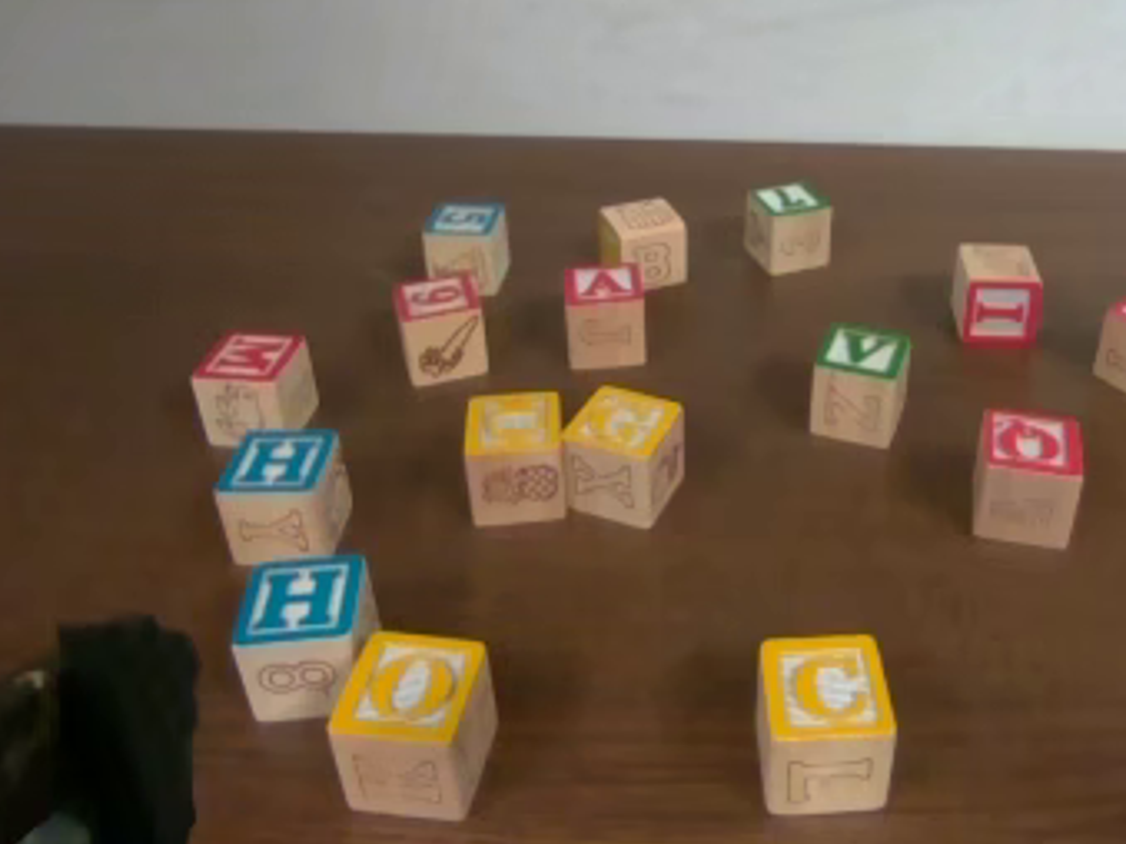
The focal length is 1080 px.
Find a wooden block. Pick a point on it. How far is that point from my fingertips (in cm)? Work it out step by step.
Where the fingertips would meet: at (715, 668), depth ≈ 9.5 cm
Wooden block: at (825, 702), depth ≈ 26.0 cm
Ahead = object depth - fingertip depth = 26.0 - 9.5 = 16.5 cm
Right of the fingertips ≈ 2.5 cm
Down from the fingertips ≈ 6.7 cm
Distance = sqrt(ahead^2 + right^2 + down^2) = sqrt(16.5^2 + 2.5^2 + 6.7^2) = 18.0 cm
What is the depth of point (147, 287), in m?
0.482
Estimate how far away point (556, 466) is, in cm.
34.7
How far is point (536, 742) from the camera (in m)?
0.284
